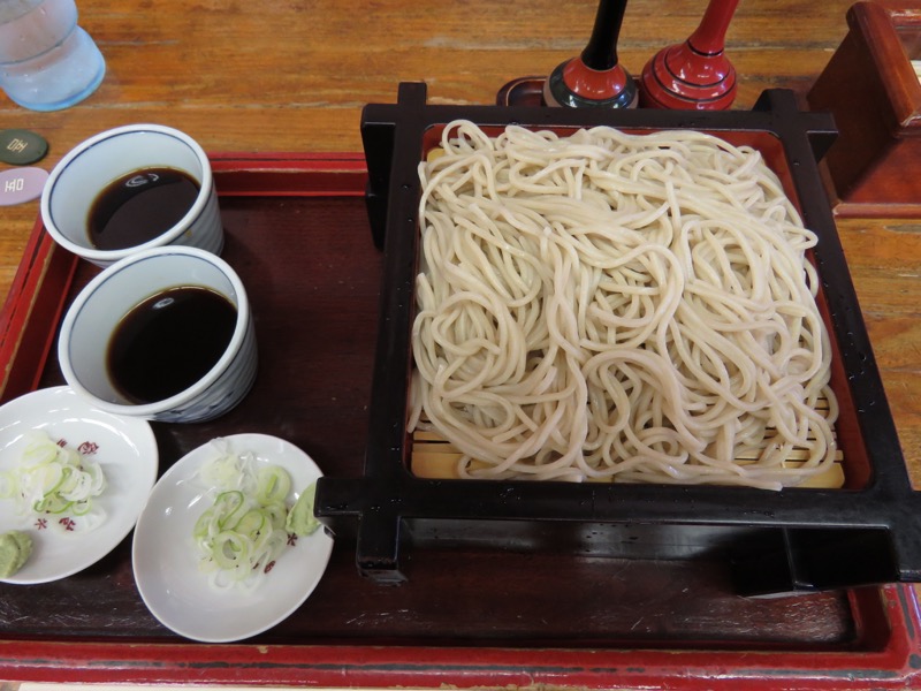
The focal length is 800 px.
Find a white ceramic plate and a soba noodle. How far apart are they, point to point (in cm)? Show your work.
White ceramic plate: at (181, 566), depth: about 33.5 cm
Soba noodle: at (616, 311), depth: about 32.6 cm
Offset across the image: about 20.9 cm
Depth offset = 33.5 - 32.6 = 0.9 cm
Total distance = sqrt(offset across the image^2 + depth offset^2) = sqrt(20.9^2 + 0.9^2) = 20.9 cm
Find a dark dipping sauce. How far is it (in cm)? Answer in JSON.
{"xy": [169, 342], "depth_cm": 36.1}
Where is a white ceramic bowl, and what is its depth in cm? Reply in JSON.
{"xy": [131, 293], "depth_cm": 35.8}
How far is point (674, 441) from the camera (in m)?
0.307
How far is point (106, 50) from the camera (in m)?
0.497
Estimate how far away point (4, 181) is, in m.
0.440
